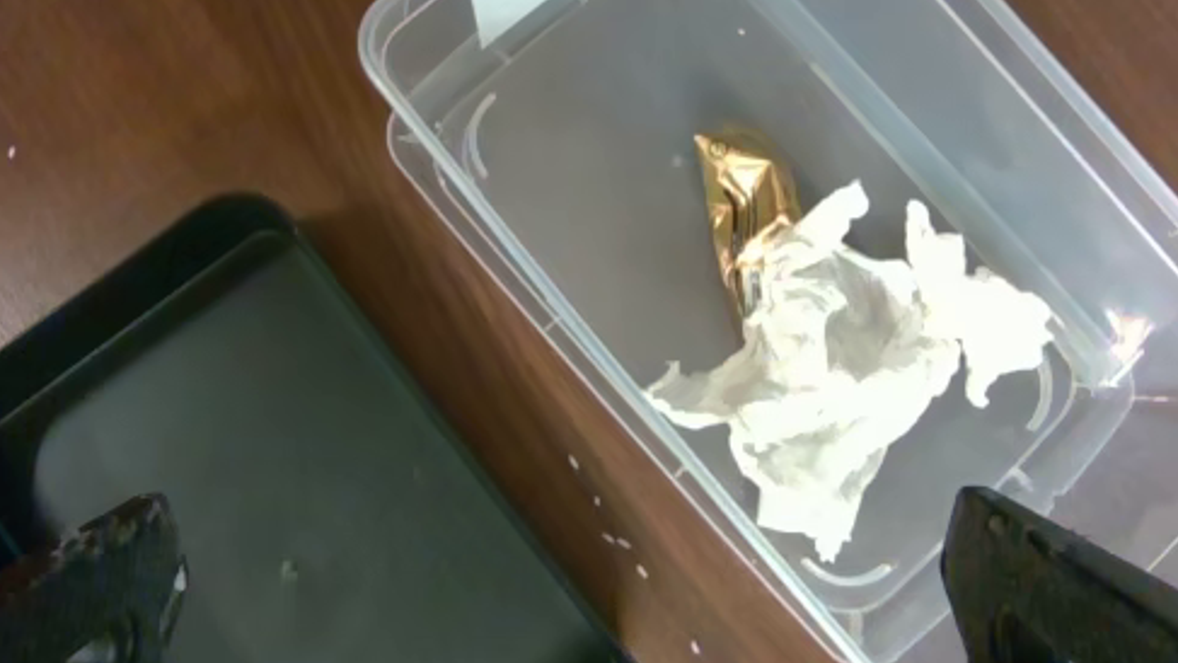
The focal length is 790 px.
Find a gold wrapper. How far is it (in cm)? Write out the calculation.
Location: (748, 182)
Edge pixels: (713, 227), (798, 212)
Size in pixels = sqrt((798 - 713)**2 + (227 - 212)**2) = 86 px
Physical size ~ 3.7 cm
Distance = focal length * physical size / size in pixels = 790 * 3.7 / 86 = 34.0 cm
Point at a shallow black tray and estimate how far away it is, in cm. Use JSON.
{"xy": [211, 388], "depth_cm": 33.6}
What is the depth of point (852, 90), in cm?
36.7
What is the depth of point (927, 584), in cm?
34.1
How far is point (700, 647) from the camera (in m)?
0.34
